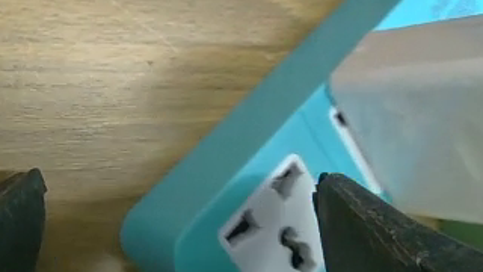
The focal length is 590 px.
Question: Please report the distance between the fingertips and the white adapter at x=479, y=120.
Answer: 7.3cm.

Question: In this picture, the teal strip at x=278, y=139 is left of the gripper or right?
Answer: Right.

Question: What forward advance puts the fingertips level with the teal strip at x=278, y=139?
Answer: 1.5cm.

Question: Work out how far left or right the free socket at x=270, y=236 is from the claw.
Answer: Right: 2.4cm.

